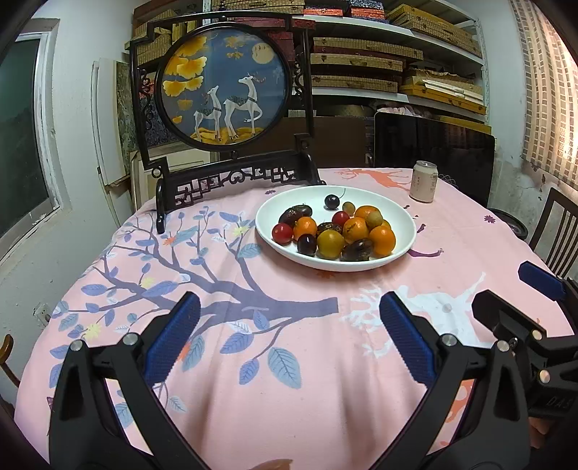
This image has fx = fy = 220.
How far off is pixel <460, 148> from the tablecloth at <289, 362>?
1.46m

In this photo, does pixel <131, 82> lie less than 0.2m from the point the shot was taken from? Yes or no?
No

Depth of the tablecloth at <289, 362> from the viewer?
0.18m

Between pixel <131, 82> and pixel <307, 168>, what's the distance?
0.46m

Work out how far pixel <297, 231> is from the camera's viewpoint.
0.31m

